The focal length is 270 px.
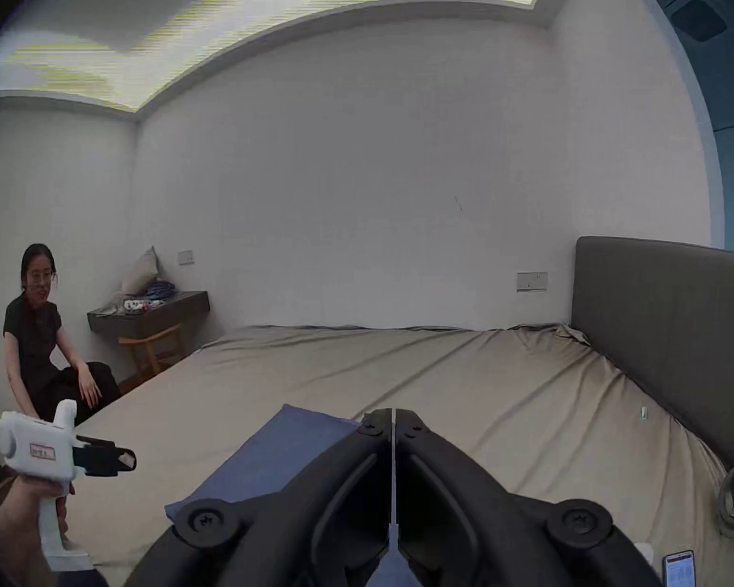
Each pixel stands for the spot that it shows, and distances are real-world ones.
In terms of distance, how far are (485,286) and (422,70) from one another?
122.8cm

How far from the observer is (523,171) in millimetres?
1102

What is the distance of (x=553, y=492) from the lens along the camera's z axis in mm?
347

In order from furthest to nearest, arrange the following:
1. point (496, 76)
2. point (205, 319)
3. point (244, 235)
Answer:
point (205, 319), point (244, 235), point (496, 76)

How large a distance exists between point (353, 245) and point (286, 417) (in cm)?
91.5

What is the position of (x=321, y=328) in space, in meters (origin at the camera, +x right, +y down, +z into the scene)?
(-0.258, 0.195, 1.501)

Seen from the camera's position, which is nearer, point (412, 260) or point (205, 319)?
point (412, 260)

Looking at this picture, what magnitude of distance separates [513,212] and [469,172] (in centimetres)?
29.9

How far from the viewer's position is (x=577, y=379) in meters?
0.710

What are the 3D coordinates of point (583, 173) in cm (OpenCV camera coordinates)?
(113.2, -65.9, 101.1)

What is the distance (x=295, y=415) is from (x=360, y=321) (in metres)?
0.782

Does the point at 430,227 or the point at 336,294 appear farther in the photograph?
the point at 336,294

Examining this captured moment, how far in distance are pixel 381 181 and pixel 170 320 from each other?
1.446 meters

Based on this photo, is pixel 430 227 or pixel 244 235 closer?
pixel 430 227

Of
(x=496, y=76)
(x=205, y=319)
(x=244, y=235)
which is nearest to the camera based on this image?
(x=496, y=76)

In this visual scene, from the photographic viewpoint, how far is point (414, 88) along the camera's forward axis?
3.693 feet

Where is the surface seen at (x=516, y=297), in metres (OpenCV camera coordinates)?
(0.778, 0.019, 1.244)

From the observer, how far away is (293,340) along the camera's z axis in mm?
1334

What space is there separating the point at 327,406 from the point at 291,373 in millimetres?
280

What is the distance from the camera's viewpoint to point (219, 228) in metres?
1.531

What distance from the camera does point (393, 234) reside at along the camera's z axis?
51.93 inches

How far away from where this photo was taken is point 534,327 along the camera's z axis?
4.028 feet

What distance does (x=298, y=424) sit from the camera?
0.683 metres
